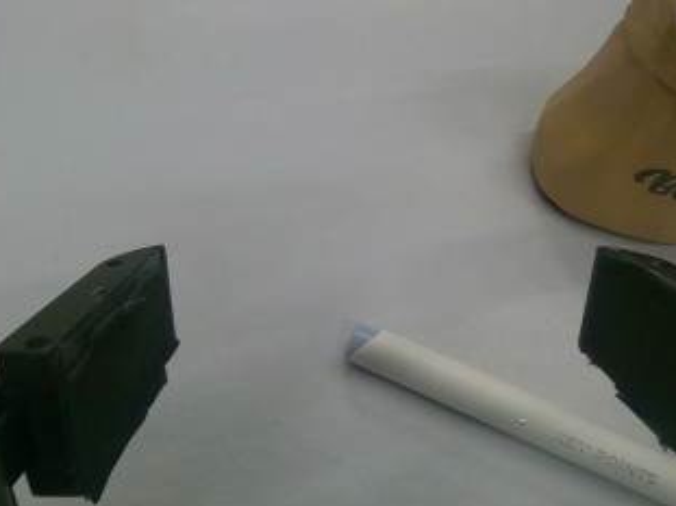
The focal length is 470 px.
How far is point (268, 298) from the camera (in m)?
0.151
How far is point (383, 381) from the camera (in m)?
0.141
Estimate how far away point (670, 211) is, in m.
0.169
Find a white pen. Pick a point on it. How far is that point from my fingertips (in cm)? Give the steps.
Where the fingertips would meet: pixel (370, 268), depth ~ 11.2 cm
White pen: pixel (437, 376), depth ~ 13.4 cm
Ahead = object depth - fingertip depth = 13.4 - 11.2 = 2.2 cm
Right of the fingertips ~ 2.1 cm
Down from the fingertips ~ 3.1 cm
Distance = sqrt(ahead**2 + right**2 + down**2) = sqrt(2.2**2 + 2.1**2 + 3.1**2) = 4.3 cm
